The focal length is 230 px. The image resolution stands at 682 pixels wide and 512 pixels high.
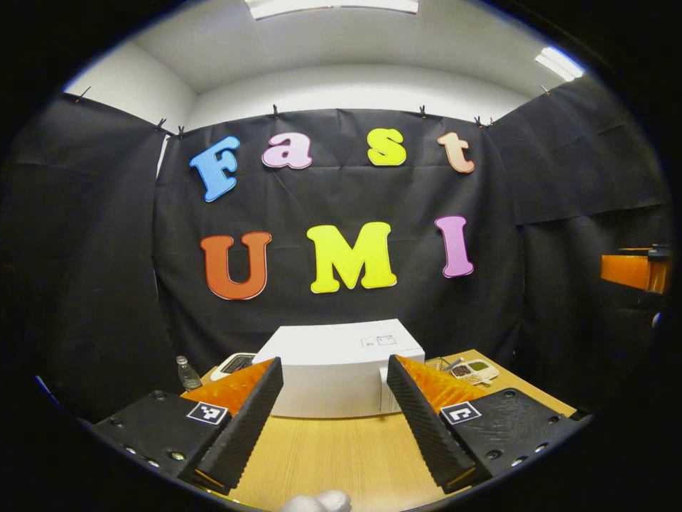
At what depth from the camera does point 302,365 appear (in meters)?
0.423

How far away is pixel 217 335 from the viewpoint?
77.3 cm

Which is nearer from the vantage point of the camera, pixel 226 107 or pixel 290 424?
pixel 290 424

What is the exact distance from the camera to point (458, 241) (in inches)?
34.50

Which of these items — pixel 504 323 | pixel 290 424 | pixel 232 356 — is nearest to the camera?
pixel 290 424

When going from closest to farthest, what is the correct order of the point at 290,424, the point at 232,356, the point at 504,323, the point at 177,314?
the point at 290,424 < the point at 232,356 < the point at 177,314 < the point at 504,323

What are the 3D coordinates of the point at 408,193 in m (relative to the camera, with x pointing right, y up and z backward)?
(0.287, 0.303, -0.910)

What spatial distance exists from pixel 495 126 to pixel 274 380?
1467 mm

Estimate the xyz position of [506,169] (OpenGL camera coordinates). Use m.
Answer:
(0.852, 0.511, -0.864)

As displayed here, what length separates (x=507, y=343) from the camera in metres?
0.836

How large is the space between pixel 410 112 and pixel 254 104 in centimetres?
83.8

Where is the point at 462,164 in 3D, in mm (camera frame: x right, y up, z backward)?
(584, 503, -903)

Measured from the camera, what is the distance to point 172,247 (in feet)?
2.450

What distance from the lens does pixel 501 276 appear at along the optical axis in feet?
2.793

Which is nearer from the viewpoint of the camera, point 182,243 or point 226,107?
point 182,243

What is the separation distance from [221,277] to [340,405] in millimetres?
672

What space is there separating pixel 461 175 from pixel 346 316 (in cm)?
89.5

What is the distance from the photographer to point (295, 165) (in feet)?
2.899

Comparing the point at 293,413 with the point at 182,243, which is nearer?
the point at 293,413

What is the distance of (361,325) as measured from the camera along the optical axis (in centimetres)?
64.6

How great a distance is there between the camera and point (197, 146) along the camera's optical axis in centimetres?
82.5

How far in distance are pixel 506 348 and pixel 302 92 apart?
6.152ft

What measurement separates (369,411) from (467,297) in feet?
2.215
